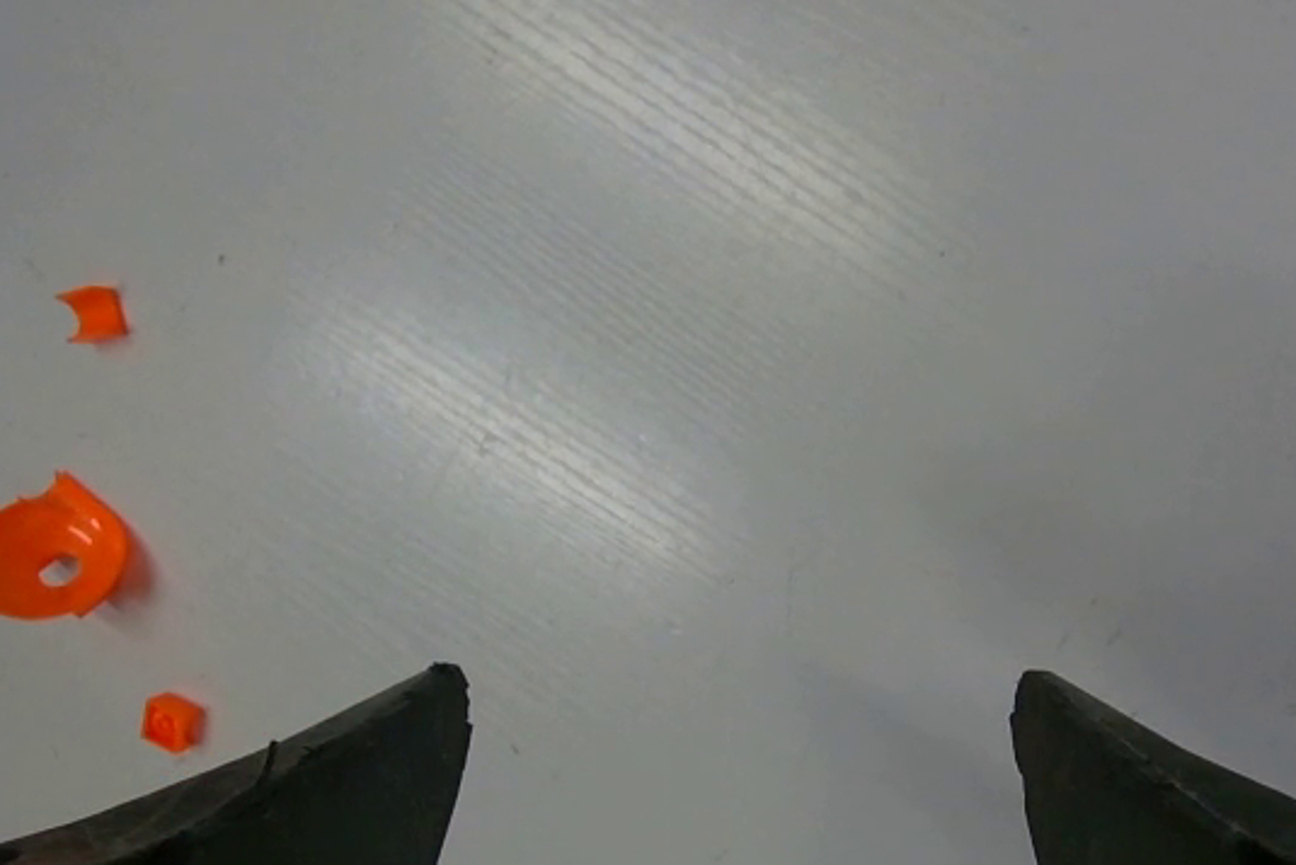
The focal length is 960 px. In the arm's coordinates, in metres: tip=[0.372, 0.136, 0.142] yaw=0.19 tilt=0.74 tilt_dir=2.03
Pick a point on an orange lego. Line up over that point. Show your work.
Orange lego: at (173, 720)
Where the gripper would land: (863, 562)
Error right in the image ≈ -0.245 m
Error up in the image ≈ -0.066 m
Image right, in the arm's axes = (cos(yaw), sin(yaw)) = (cos(0.19), sin(0.19)) = (0.982, 0.189)
Image up, in the arm's axes = (-sin(yaw), cos(yaw)) = (-0.189, 0.982)
Move = error right * image right + error up * image up = -0.245 * (0.982, 0.189) + (-0.066) * (-0.189, 0.982) = (-0.228, -0.111) m
New position = tip + move = (0.372, 0.136) + (-0.228, -0.111) = (0.144, 0.025) m
Length of the move = sqrt((-0.228)^2 + (-0.111)^2) = 0.254 m
Lined up to begin with (within 0.02 m)? 0.254 >= 0.02, so no
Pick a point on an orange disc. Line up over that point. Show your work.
Orange disc: at (54, 551)
Where the gripper would land: (863, 562)
Error right in the image ≈ -0.286 m
Error up in the image ≈ -0.005 m
Image right, in the arm's axes = (cos(yaw), sin(yaw)) = (cos(0.19), sin(0.19)) = (0.982, 0.189)
Image up, in the arm's axes = (-sin(yaw), cos(yaw)) = (-0.189, 0.982)
Move = error right * image right + error up * image up = -0.286 * (0.982, 0.189) + (-0.005) * (-0.189, 0.982) = (-0.280, -0.059) m
New position = tip + move = (0.372, 0.136) + (-0.280, -0.059) = (0.092, 0.077) m
Length of the move = sqrt((-0.280)^2 + (-0.059)^2) = 0.286 m
Lined up to begin with (within 0.02 m)? 0.286 >= 0.02, so no
